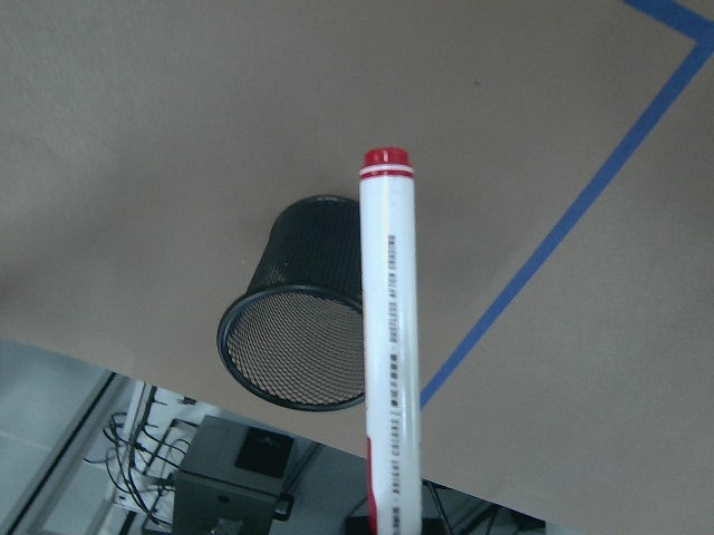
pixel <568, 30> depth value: 25.7 cm
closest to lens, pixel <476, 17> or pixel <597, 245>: pixel <476, 17>
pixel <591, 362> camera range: 39.7 cm
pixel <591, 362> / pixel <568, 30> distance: 24.8 cm
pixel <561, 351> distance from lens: 39.3 cm
